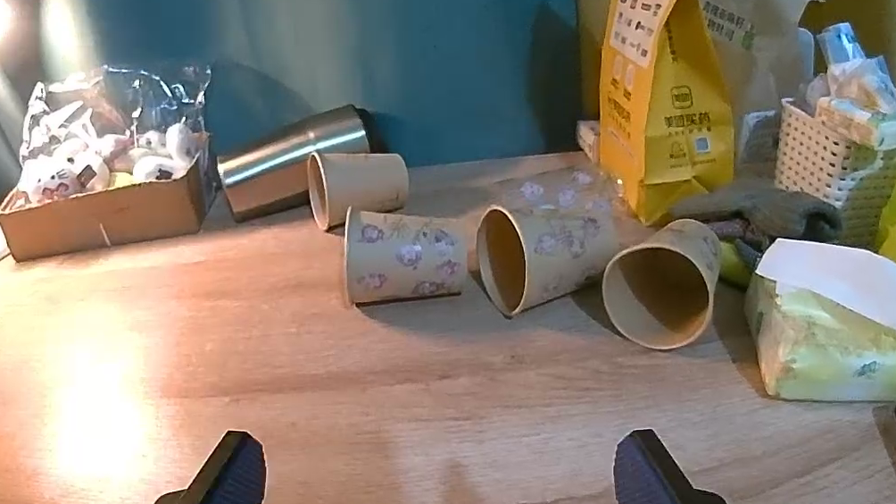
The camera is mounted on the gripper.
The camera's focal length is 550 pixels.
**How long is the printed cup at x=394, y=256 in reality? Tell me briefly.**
From one end to the other, the printed cup at x=394, y=256 is roughly 8.3 cm.

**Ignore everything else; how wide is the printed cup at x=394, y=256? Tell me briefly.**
A gripper closing on the printed cup at x=394, y=256 needs an opening of about 5.9 cm.

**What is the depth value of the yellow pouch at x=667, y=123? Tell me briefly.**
Relative to the camera, the yellow pouch at x=667, y=123 sits at a depth of 42.5 cm.

